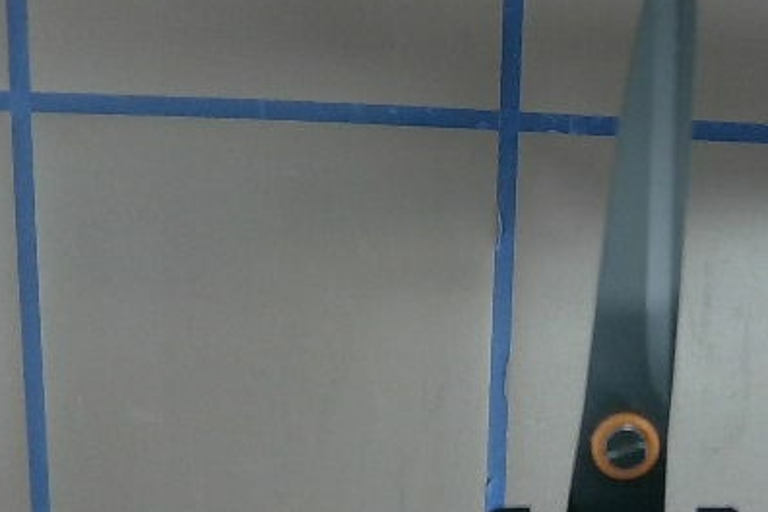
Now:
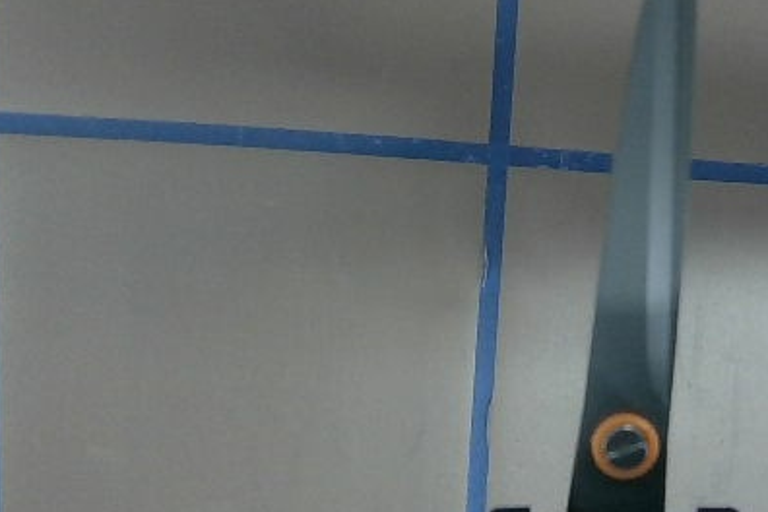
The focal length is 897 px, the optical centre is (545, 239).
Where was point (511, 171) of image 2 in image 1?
[521, 137]
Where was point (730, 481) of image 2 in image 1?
[742, 433]
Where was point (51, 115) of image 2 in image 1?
[83, 94]
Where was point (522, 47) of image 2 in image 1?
[529, 15]
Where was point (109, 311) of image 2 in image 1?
[144, 279]
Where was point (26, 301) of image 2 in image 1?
[66, 271]
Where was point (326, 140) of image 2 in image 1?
[344, 111]
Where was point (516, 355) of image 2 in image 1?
[532, 315]
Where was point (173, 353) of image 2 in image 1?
[205, 319]
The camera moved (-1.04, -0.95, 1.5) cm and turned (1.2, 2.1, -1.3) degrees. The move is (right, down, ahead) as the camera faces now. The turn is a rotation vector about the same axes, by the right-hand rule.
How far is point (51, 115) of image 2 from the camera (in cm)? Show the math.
Same point in image 1: (83, 94)
Lens distortion: small
Corrected for the turn = (83, 94) rotated by (-1.2, -2.1, 1.3) degrees = (45, 100)
Shift in y = 100 − 115 = -15 px
Pixels from centre = 100 − 239 = -139 px
Depth = (focal length × move down − pixels from centre × move ahead) / shift = (897 × (-0.95) − (-139) × 1.5) / (-15) = (-852.15 − (-208.5)) / (-15) = -643.65 / (-15) = 42.9 cm
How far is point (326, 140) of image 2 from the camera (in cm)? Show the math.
Same point in image 1: (344, 111)
Lens distortion: small
Corrected for the turn = (344, 111) rotated by (-1.2, -2.1, 1.3) degrees = (313, 124)
Shift in y = 124 − 140 = -16 px
Pixels from centre = 124 − 239 = -115 px
Depth = (focal length × move down − pixels from centre × move ahead) / shift = (897 × (-0.95) − (-115) × 1.5) / (-16) = (-852.15 − (-172.5)) / (-16) = -679.65 / (-16) = 42.5 cm
